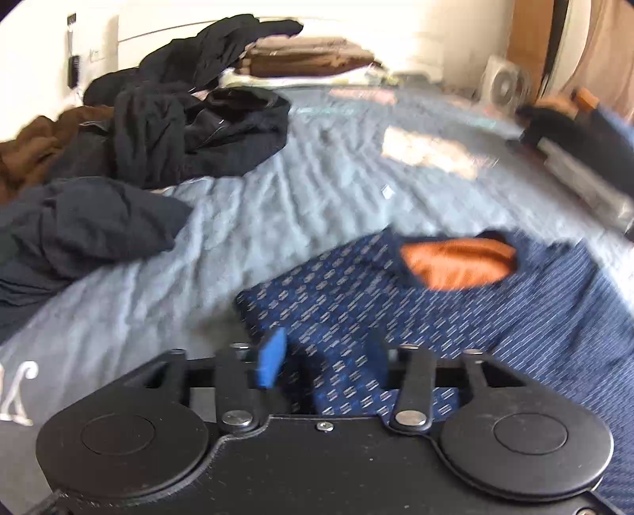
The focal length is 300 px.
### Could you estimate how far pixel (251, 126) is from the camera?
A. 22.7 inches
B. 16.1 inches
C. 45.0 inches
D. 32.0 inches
B

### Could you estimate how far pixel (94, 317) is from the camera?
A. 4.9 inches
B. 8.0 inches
B

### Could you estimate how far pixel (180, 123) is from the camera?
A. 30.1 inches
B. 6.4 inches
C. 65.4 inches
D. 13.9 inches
D

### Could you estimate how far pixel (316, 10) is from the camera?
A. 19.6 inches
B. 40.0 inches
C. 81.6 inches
B

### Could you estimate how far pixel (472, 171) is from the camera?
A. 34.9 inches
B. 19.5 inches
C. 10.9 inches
B

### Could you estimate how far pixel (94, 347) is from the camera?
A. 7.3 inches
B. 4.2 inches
A

